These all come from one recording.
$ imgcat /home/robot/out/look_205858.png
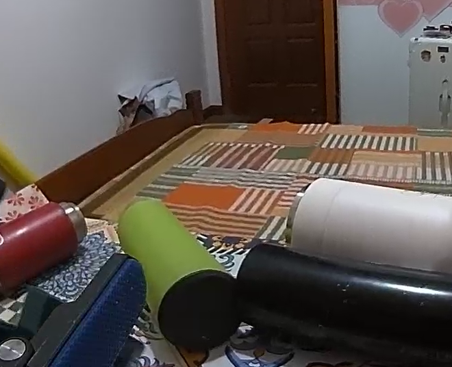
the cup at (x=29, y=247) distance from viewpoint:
1.2 ft
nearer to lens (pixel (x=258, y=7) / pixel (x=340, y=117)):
pixel (x=340, y=117)
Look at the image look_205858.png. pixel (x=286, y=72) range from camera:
9.1 ft
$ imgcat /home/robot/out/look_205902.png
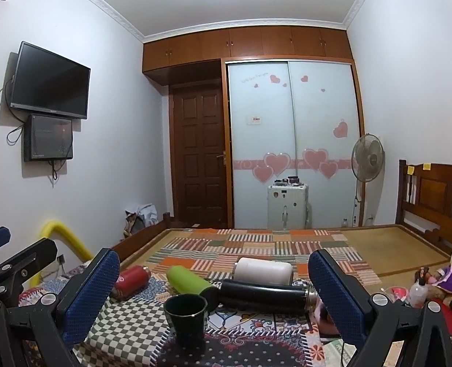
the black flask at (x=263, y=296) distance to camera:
1.3 ft
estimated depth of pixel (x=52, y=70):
3.3 ft
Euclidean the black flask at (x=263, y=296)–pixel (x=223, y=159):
8.7 ft
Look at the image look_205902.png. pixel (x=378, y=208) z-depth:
6.0 ft
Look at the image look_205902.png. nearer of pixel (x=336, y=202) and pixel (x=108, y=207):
pixel (x=108, y=207)
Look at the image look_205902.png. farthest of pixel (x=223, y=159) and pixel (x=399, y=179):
pixel (x=223, y=159)
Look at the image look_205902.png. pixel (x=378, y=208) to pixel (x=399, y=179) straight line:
1.8 ft
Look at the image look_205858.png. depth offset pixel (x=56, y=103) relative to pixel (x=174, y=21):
-2.7 ft
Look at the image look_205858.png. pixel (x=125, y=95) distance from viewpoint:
7.0 ft
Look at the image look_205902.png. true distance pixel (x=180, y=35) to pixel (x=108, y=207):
7.0 ft
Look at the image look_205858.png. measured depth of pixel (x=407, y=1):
5.9 ft
